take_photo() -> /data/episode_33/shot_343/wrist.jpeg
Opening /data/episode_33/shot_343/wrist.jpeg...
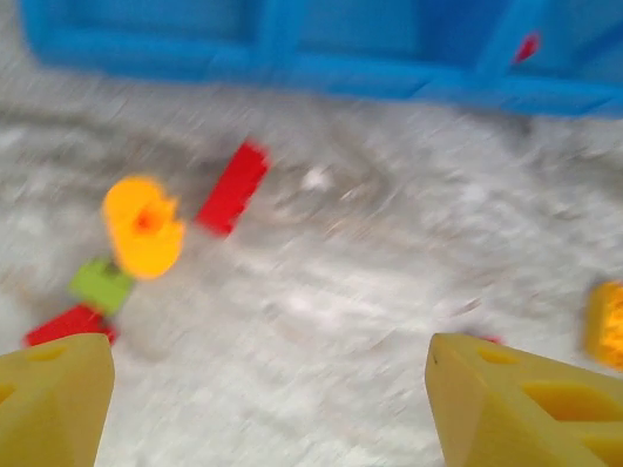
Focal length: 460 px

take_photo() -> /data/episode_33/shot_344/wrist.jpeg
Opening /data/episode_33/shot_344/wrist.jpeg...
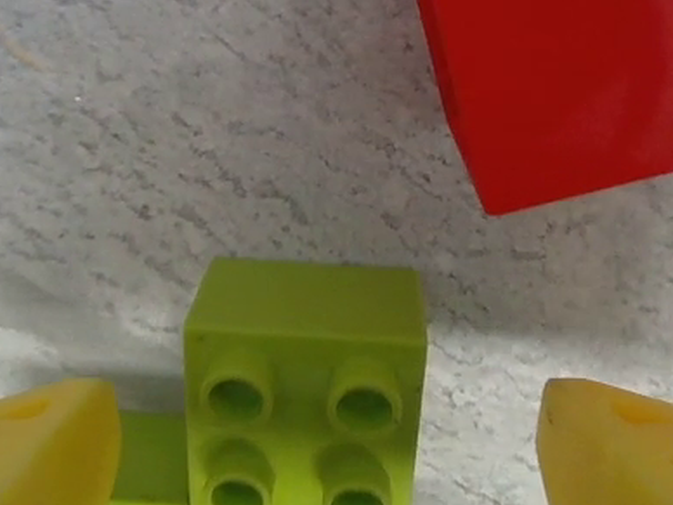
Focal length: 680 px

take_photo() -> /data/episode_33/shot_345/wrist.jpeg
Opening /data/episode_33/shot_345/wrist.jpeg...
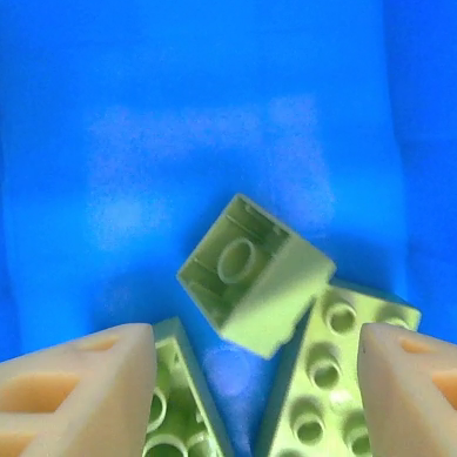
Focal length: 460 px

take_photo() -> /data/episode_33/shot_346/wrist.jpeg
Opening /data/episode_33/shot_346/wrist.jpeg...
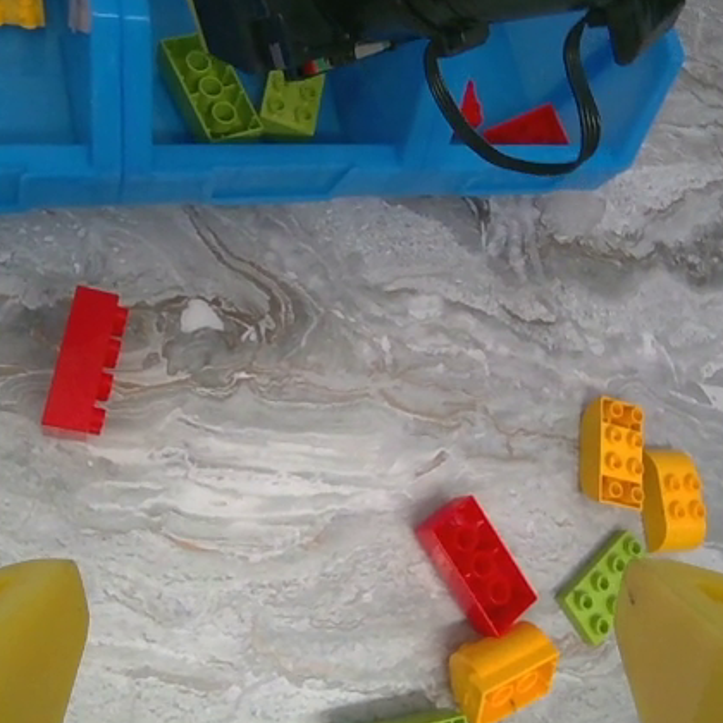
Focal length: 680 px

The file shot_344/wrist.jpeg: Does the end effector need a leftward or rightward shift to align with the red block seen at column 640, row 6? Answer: right
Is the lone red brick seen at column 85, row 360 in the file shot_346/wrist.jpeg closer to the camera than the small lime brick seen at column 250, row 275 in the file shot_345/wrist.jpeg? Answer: No
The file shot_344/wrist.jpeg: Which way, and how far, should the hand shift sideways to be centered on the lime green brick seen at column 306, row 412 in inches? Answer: left: 0.1
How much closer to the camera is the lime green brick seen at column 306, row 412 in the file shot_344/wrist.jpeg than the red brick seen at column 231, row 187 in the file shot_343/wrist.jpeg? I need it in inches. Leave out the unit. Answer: 8.3
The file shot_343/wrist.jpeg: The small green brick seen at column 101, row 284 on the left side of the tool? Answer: Yes
